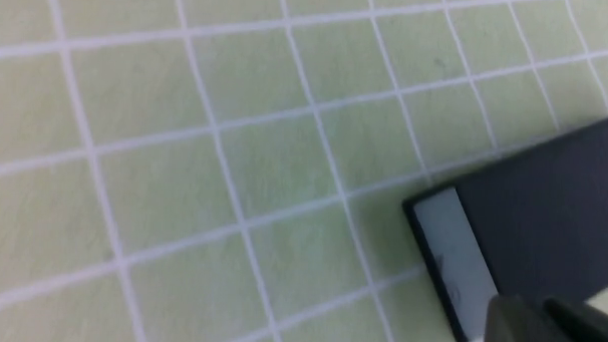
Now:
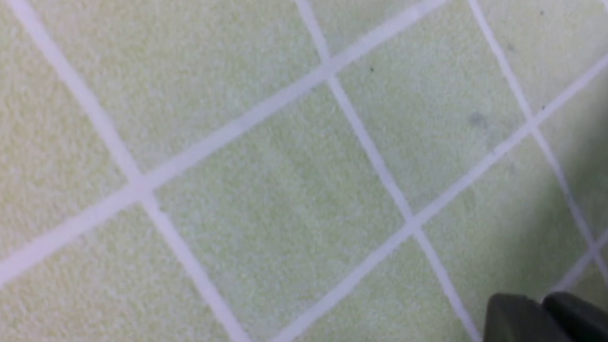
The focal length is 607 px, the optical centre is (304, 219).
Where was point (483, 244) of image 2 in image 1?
[431, 117]
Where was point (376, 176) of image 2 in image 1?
[383, 64]
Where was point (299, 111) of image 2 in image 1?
[354, 25]
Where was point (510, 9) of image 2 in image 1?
[467, 25]
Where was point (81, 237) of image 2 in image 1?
[259, 31]
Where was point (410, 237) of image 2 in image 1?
[394, 96]
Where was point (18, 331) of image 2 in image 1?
[230, 52]
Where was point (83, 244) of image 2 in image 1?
[259, 34]
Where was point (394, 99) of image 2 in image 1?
[399, 38]
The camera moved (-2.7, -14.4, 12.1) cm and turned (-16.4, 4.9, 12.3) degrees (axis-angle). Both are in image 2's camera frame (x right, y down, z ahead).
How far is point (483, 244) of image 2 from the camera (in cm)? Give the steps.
Match in image 1: (431, 117)
Lens distortion: small
With the camera's turn undone = (431, 117) rotated by (16.4, -4.9, -12.3) degrees = (341, -95)
Shift in y = -95 - 244 = -339 px
Pixels from centre = -95 - 219 = -314 px
Depth = (focal length * move down - pixels from centre * move ahead) / shift = (607 * (-14.4) - (-314) * 12.1) / (-339) = (-8740.8 - (-3799.4)) / (-339) = -4941.4 / (-339) = 14.6 cm
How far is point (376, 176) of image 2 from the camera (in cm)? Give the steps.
Match in image 1: (383, 64)
Lens distortion: small
With the camera's turn undone = (383, 64) rotated by (16.4, -4.9, -12.3) degrees = (278, -149)
Shift in y = -149 - 176 = -325 px
Pixels from centre = -149 - 219 = -368 px
Depth = (focal length * move down - pixels from centre * move ahead) / shift = (607 * (-14.4) - (-368) * 12.1) / (-325) = (-8740.8 - (-4452.8)) / (-325) = -4288 / (-325) = 13.2 cm
